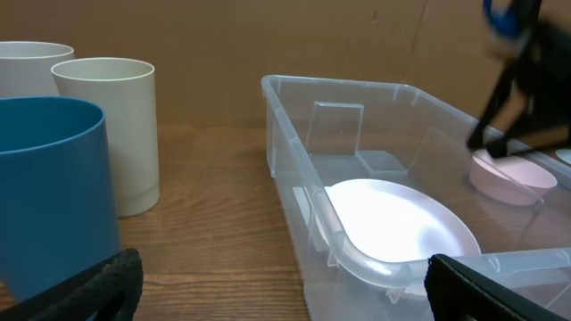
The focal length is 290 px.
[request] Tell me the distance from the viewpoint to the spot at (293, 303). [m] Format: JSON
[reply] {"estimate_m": 0.271}
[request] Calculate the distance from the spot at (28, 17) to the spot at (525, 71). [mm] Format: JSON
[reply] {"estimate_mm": 673}
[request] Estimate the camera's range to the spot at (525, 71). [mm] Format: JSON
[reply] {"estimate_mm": 230}
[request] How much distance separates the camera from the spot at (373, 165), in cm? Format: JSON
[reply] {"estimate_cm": 48.6}
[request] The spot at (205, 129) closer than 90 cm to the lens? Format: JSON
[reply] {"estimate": true}
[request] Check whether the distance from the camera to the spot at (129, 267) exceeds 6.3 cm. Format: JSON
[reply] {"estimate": true}
